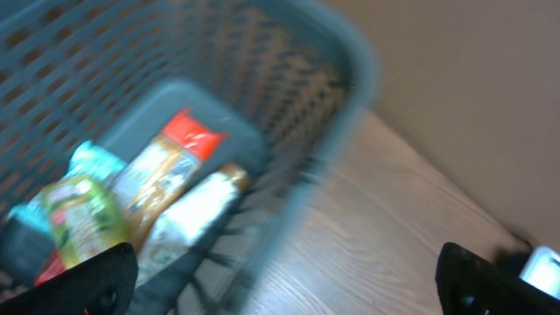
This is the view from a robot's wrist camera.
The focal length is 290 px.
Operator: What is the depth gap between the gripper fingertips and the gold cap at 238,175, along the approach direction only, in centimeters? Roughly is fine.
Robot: 30
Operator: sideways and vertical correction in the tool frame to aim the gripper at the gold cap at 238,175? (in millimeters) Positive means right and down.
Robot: -64, 139
